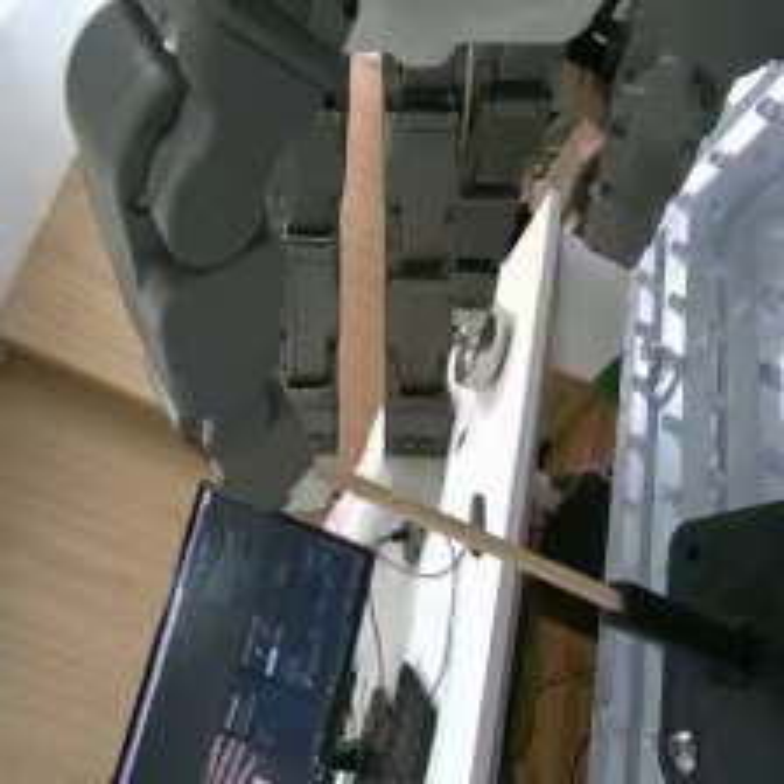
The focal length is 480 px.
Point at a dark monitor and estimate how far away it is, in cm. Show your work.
Pixel: (250, 673)
Edges: (160, 634), (348, 690)
Apparent size = √((348 - 160)² + (690 - 634)²) = 196 px
Actual size ≈ 31.8 cm
Depth = focal length · actual size / apparent size = 480 · 31.8 / 196 = 77.9 cm
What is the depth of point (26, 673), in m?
2.13
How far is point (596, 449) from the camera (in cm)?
176.5
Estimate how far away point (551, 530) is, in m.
0.93
